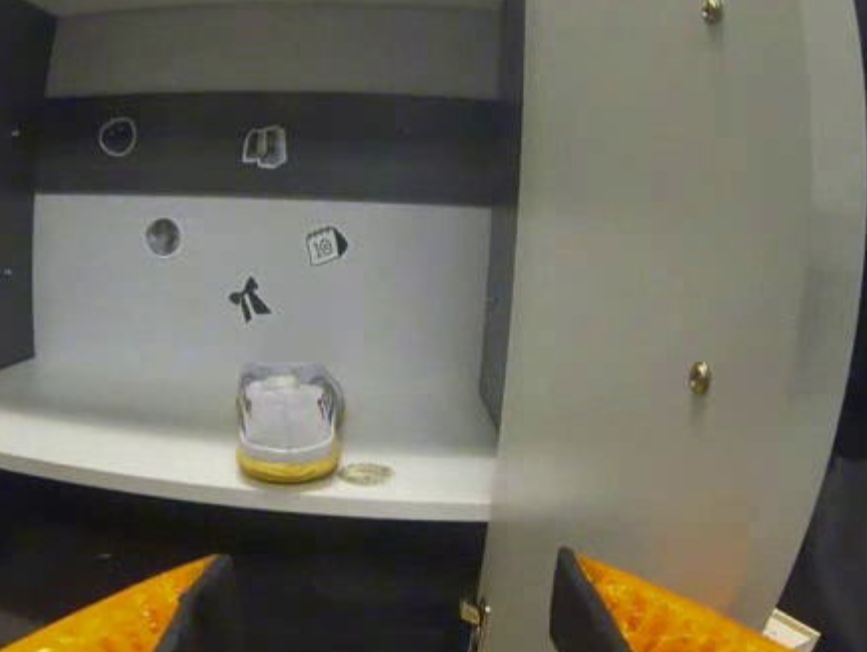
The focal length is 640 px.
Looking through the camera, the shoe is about 15 inches away.
